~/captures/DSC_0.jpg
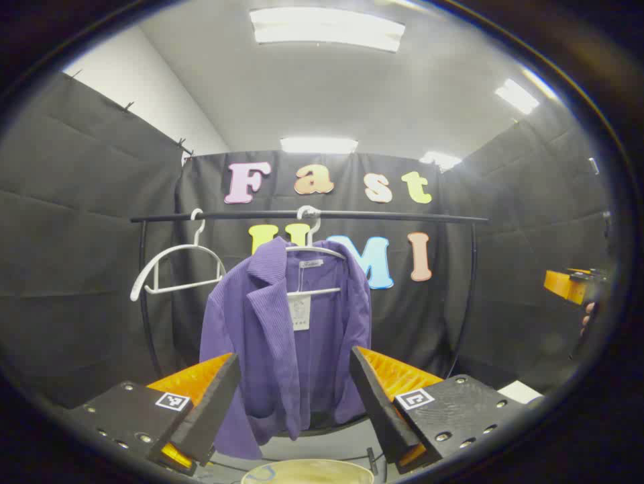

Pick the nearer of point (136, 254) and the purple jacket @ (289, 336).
The nearer one is the purple jacket @ (289, 336).
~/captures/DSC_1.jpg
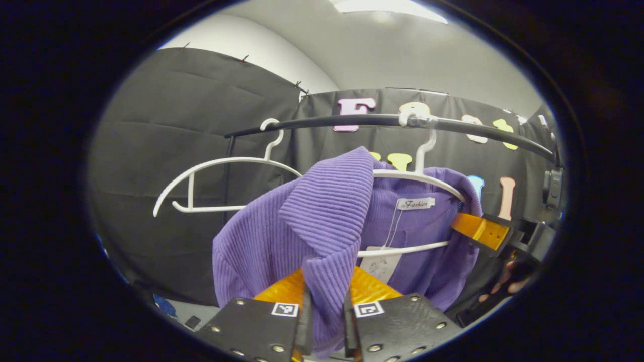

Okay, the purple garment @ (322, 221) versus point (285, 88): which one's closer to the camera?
The purple garment @ (322, 221) is closest.
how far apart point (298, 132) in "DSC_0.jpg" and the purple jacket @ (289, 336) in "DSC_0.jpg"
Somewhere around 122.7 in.
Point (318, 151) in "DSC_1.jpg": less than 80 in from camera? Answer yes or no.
Yes
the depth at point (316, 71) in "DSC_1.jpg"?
The depth is 70.1 in.
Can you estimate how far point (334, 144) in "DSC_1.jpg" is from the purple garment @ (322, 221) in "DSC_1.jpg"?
Roughly 38.6 in in a straight line.
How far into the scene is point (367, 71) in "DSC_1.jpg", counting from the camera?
Depth: 73.6 in.
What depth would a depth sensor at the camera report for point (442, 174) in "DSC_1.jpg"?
6.6 in, roughly.
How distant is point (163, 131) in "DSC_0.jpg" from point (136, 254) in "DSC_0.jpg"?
It's about 47.0 in.
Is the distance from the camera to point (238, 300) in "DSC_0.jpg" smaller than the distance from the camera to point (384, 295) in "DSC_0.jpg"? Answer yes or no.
Yes
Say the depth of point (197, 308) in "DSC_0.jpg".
That's 37.6 in.
